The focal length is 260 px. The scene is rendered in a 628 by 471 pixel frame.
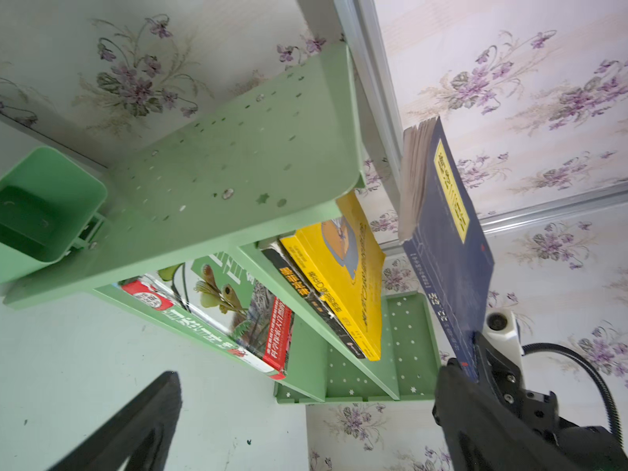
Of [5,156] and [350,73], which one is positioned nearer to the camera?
[350,73]

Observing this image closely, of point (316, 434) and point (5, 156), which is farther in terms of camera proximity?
point (316, 434)

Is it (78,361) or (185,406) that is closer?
(78,361)

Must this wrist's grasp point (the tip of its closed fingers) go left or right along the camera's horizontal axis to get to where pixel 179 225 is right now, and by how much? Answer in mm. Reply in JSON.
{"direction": "left", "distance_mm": 93}

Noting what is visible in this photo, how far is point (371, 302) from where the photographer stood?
31.9 cm

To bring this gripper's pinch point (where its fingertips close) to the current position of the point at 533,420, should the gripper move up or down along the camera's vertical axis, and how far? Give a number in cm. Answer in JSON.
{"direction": "down", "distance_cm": 12.4}

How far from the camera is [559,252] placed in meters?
0.653

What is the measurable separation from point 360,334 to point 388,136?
23.5 cm

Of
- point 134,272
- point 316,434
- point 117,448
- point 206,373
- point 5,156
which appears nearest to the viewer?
point 117,448

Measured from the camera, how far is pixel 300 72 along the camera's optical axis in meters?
0.248

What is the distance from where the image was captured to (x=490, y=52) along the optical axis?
34.2 centimetres

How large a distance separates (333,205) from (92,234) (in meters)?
0.245

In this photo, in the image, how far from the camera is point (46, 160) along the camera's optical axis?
0.240m

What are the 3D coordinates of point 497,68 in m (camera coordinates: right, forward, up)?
(0.251, 0.362, 0.214)

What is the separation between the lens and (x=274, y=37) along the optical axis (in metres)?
0.296

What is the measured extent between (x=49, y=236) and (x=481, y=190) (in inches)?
29.54

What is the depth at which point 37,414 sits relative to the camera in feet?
0.854

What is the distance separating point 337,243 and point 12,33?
0.368m

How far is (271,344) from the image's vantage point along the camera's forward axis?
364 millimetres

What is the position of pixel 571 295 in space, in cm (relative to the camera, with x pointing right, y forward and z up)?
(60.0, 62.2, -13.1)

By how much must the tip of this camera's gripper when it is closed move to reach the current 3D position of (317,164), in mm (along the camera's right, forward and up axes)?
(3, 55, 87)

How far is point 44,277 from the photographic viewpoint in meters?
0.241

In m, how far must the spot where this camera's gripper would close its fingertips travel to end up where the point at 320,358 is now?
0.512

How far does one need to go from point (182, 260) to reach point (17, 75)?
0.309 m

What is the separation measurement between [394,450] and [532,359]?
0.391 meters

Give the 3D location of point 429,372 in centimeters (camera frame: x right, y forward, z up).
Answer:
(21.8, 50.3, -24.2)

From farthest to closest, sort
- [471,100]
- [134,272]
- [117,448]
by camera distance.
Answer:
1. [471,100]
2. [134,272]
3. [117,448]
